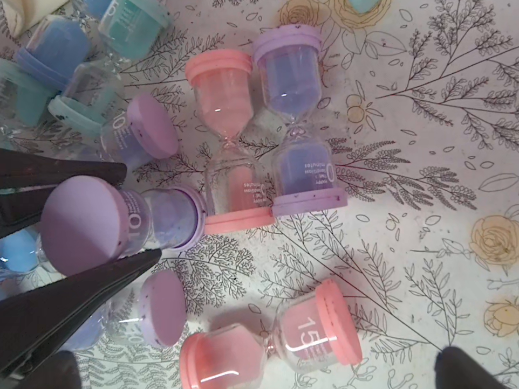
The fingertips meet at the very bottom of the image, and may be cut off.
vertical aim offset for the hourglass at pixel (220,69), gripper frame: 4cm up
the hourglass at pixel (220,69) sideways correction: 2cm left
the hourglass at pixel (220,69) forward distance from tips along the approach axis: 16cm
